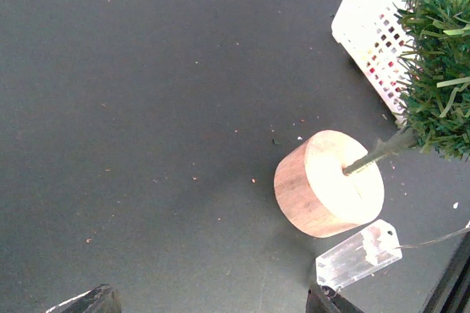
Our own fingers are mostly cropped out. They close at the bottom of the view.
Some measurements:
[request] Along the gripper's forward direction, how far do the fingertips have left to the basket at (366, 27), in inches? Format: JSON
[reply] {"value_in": 15.7}
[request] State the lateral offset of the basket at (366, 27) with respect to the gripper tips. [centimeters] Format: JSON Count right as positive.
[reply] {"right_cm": 18.9}
